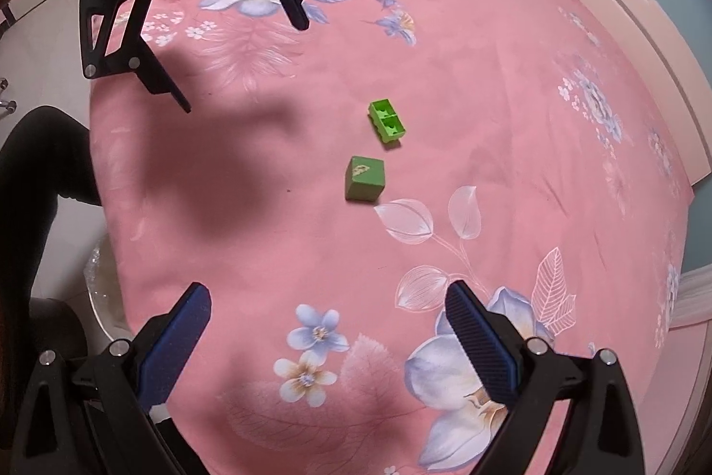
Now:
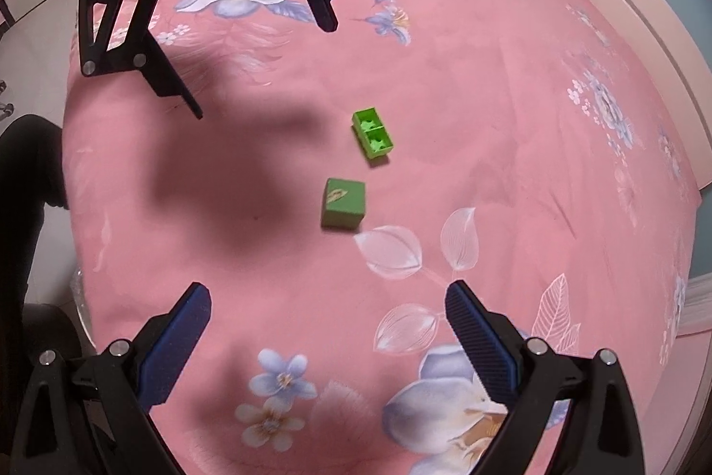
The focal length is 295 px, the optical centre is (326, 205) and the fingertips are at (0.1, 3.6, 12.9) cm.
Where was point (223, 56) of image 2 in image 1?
[250, 51]
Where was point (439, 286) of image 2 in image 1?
[448, 250]
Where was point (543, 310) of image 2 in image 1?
[540, 279]
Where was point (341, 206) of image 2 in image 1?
[365, 178]
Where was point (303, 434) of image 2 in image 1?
[335, 389]
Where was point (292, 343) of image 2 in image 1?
[324, 301]
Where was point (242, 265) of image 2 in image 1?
[277, 233]
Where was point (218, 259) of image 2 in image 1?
[252, 228]
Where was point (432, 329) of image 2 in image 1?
[445, 288]
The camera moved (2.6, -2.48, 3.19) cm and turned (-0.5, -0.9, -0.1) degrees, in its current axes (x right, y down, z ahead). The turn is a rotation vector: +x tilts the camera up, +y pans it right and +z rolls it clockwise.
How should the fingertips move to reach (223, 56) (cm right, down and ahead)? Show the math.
Match in image 1: (250, 51)
Lens distortion: too large to triangulate
Depth by eye ~ 26.5 cm
Right of the camera ~ -10.8 cm
Down from the camera ~ -15.5 cm
From the fingertips = (right, down, depth) - fingertips = (-10.8, -15.5, 26.5) - (0.1, 3.6, 12.9) = (-10.9, -19.1, 13.6) cm
Between the fingers? no
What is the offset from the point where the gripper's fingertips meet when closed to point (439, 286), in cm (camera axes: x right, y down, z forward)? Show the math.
Match in image 1: (448, 250)
Lens distortion: small
Without the rotation = (448, 250) rotated by (0.5, 0.9, 0.1) degrees = (453, 248)
Shift in y = 248 - 286 = -38 px
Pixels from centre = 248 - 205 = 43 px
Depth = (focal length * move down - pixels from centre * move ahead) / shift = (295 * (-2.48) - 43 * 3.19) / (-38) = (-731.6 - 137.17) / (-38) = -868.77 / (-38) = 22.9 cm
Right of the camera ~ 9.5 cm
Down from the camera ~ 6.8 cm
From the fingertips = (right, down, depth) - fingertips = (9.5, 6.8, 22.9) - (0.1, 3.6, 12.9) = (9.4, 3.2, 10.0) cm
Between the fingers? no
